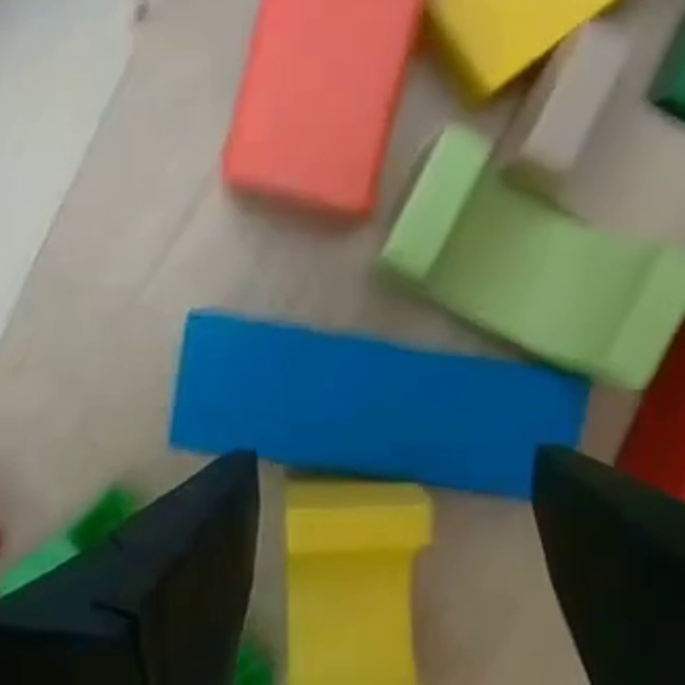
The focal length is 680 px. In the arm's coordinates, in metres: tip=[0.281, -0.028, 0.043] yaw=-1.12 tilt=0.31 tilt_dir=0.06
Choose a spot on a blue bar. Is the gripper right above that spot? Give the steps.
Blue bar: at (348, 404)
Spot straight below the gripper: (354, 449)
Gap right in the image: about -0.001 m
Gap up in the image: about 0.009 m
Image right, in the arm's axes = (cos(yaw), sin(yaw)) = (cos(-1.12), sin(-1.12)) = (0.436, -0.900)
Image up, in the arm's axes = (-sin(yaw), cos(yaw)) = (0.900, 0.436)
Move = gap right * image right + gap up * image up = -0.001 * (0.436, -0.900) + 0.009 * (0.900, 0.436) = (0.008, 0.005) m
New position = tip + move = (0.281, -0.028) + (0.008, 0.005) = (0.289, -0.023) m
Length of the move = sqrt(0.008^2 + 0.005^2) = 0.009 m
Lined up (within 0.02 m)? 0.009 < 0.02, so yes
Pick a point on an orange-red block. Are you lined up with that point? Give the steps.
Orange-red block: at (334, 34)
Spot straight below the gripper: (354, 449)
Gap right in the image: about -0.006 m
Gap up in the image: about 0.081 m
Image right, in the arm's axes = (cos(yaw), sin(yaw)) = (cos(-1.12), sin(-1.12)) = (0.436, -0.900)
Image up, in the arm's axes = (-sin(yaw), cos(yaw)) = (0.900, 0.436)
Move = gap right * image right + gap up * image up = -0.006 * (0.436, -0.900) + 0.081 * (0.900, 0.436) = (0.070, 0.041) m
New position = tip + move = (0.281, -0.028) + (0.070, 0.041) = (0.351, 0.013) m
Length of the move = sqrt(0.070^2 + 0.041^2) = 0.081 m
Lined up (within 0.02 m)? 0.081 >= 0.02, so no
